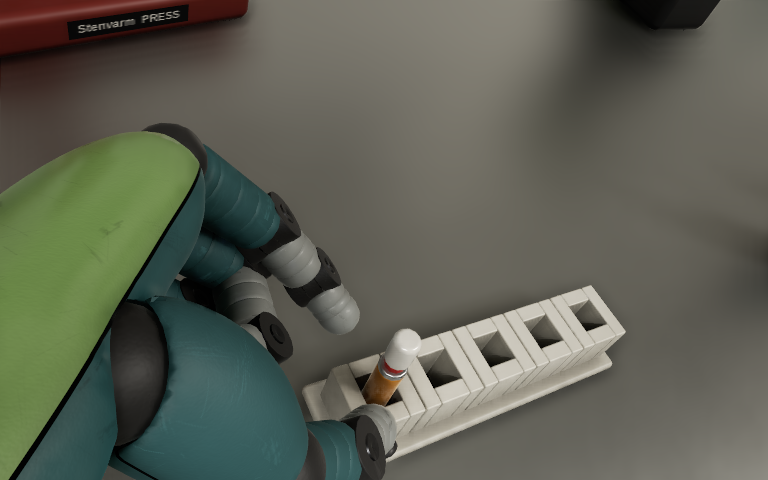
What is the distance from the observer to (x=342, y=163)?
1.128 ft

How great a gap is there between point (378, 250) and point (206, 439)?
0.22m

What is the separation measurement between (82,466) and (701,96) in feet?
1.82

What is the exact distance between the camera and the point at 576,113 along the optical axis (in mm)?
446

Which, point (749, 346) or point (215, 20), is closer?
point (749, 346)

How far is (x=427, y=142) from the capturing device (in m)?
0.38

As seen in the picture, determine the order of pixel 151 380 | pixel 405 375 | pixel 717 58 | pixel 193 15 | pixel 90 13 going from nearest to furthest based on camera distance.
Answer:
pixel 151 380
pixel 405 375
pixel 90 13
pixel 193 15
pixel 717 58

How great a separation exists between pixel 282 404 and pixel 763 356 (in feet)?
1.07

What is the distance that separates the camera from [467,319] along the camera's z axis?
299 mm

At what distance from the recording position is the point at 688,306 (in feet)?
1.14

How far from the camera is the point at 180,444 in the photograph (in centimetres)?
9.6

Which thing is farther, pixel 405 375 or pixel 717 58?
pixel 717 58

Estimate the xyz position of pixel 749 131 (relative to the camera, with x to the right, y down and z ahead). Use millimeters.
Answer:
(297, -88, 502)

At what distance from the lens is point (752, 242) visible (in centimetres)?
40.5

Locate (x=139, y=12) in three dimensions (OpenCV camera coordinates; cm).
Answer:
(-13.8, -12.9, 35.0)

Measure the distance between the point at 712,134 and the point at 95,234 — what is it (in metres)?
0.50

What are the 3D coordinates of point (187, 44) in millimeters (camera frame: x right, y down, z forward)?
(-118, -118, 372)

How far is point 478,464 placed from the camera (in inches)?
9.96

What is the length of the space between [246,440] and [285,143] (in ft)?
0.84

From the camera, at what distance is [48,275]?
3.38 inches

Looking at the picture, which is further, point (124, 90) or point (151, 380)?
point (124, 90)

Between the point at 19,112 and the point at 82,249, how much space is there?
0.26 meters

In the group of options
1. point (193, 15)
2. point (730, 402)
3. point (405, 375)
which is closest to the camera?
point (405, 375)
